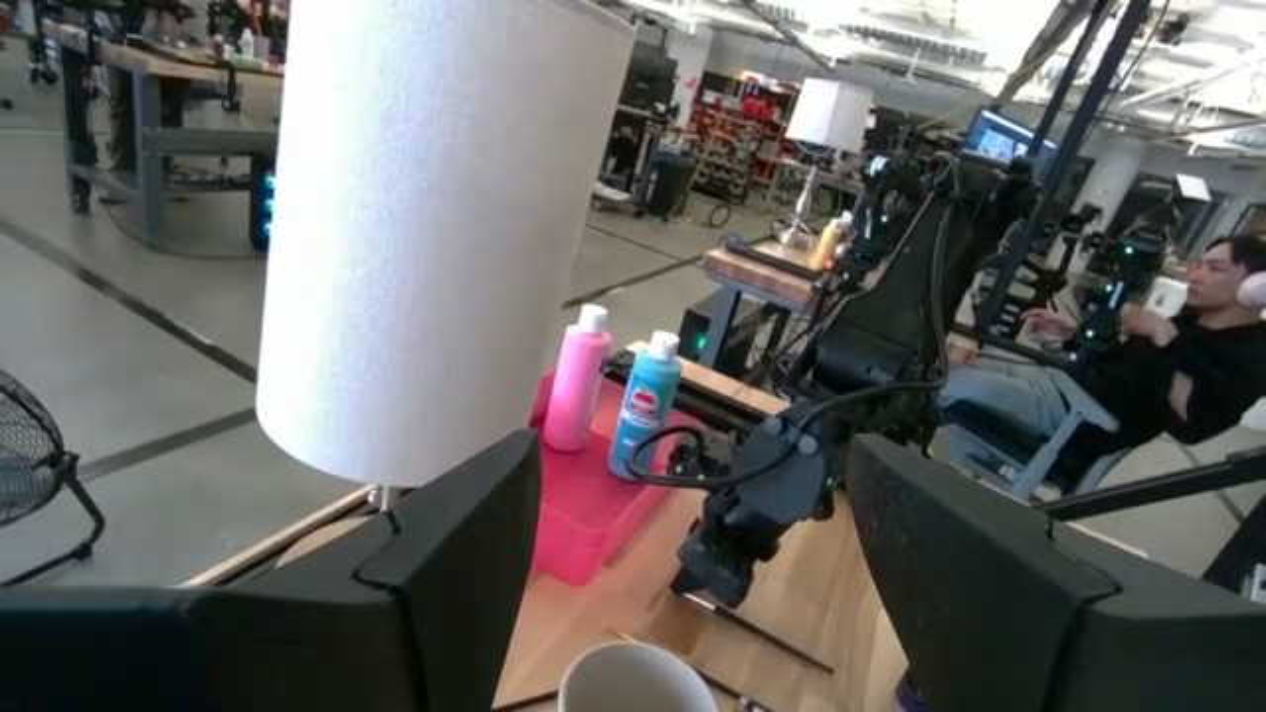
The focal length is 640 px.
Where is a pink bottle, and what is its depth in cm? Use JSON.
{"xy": [586, 339], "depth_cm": 67.0}
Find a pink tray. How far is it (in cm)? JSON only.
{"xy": [596, 505], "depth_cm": 64.7}
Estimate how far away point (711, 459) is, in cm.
49.5
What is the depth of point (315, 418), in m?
0.316
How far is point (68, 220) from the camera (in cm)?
316.9
